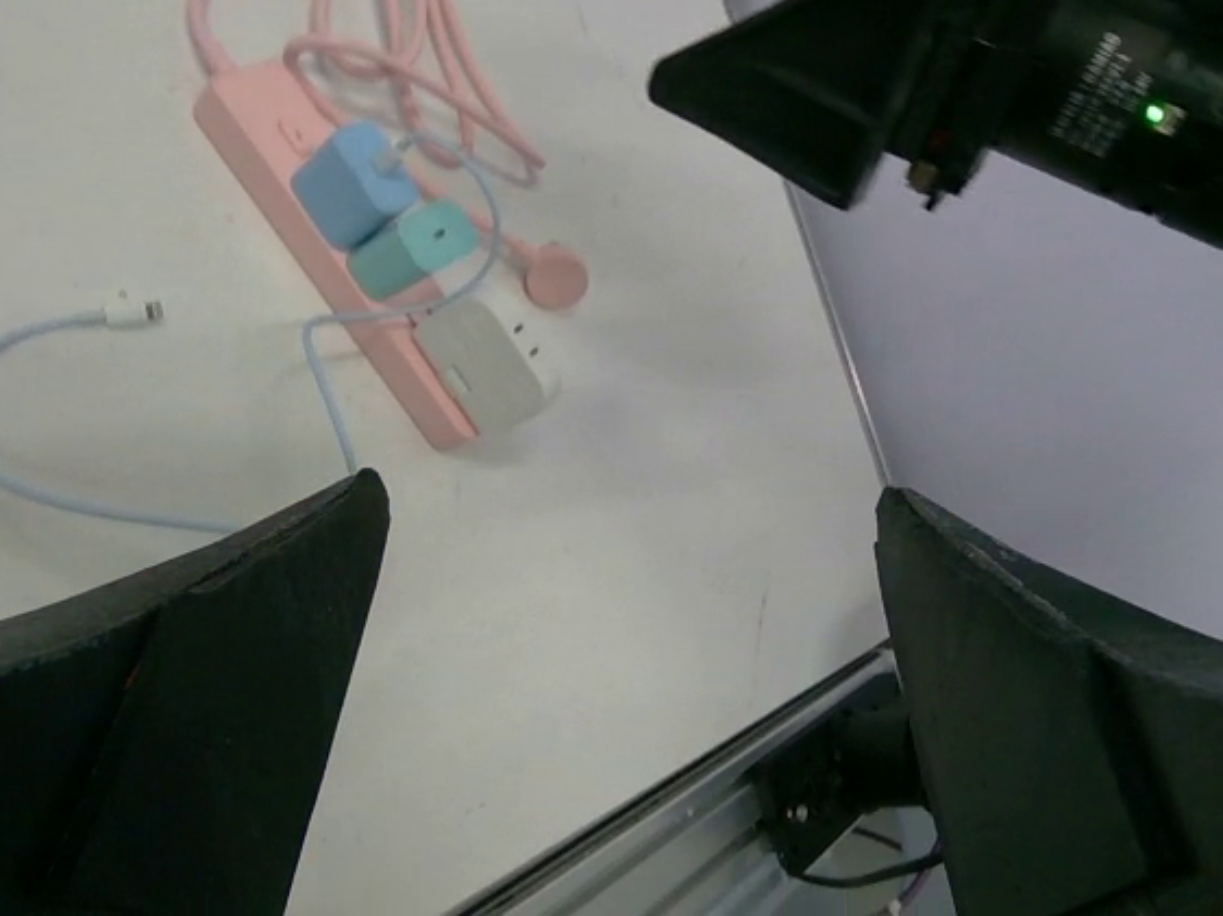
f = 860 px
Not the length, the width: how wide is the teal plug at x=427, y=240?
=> 27mm
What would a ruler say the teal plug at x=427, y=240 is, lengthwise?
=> 61mm
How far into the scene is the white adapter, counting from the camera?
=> 390mm
